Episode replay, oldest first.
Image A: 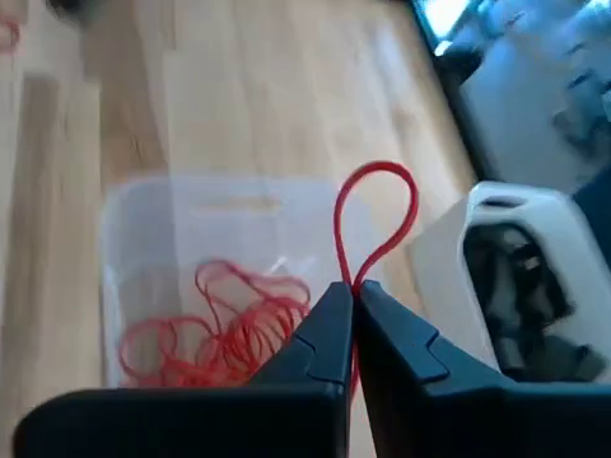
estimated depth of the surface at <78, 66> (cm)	28.7
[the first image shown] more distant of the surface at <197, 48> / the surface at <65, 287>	surface at <197, 48>
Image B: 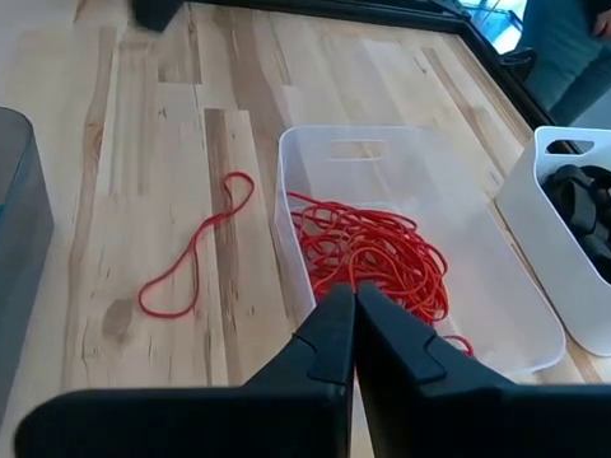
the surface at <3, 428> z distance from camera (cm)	21.9
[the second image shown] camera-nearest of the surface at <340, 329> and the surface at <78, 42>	surface at <340, 329>
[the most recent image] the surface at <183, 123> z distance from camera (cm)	39.2
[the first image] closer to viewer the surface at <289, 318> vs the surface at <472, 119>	surface at <289, 318>
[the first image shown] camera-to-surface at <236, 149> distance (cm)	31.9
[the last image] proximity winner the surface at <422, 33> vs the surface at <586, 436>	surface at <586, 436>
